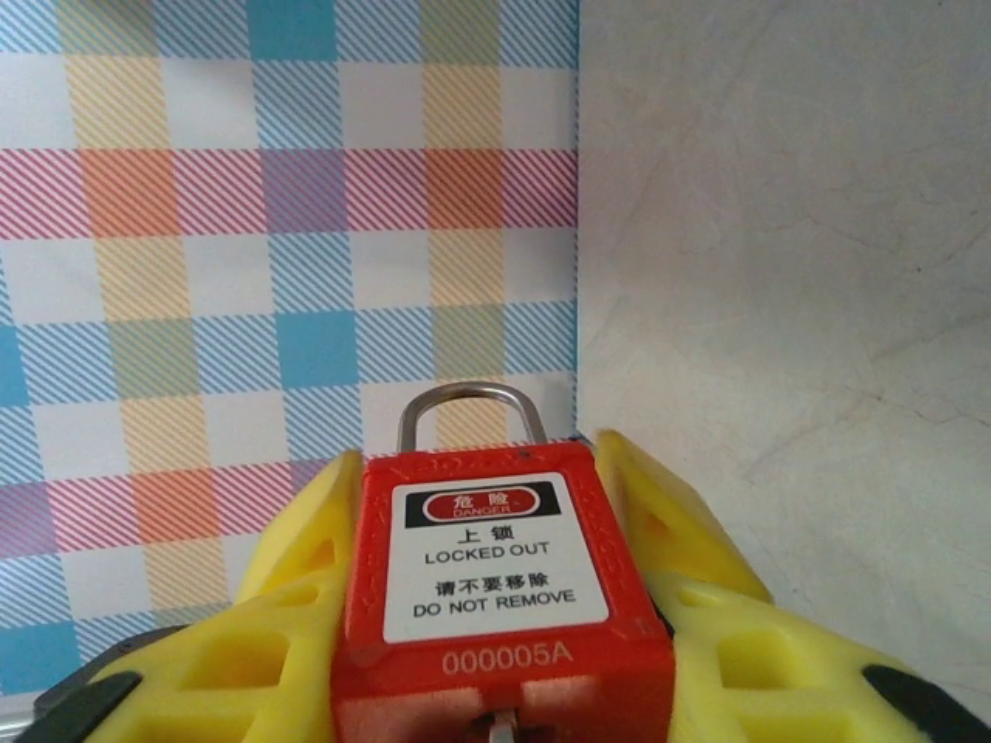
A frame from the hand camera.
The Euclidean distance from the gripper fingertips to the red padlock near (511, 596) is 2 cm.
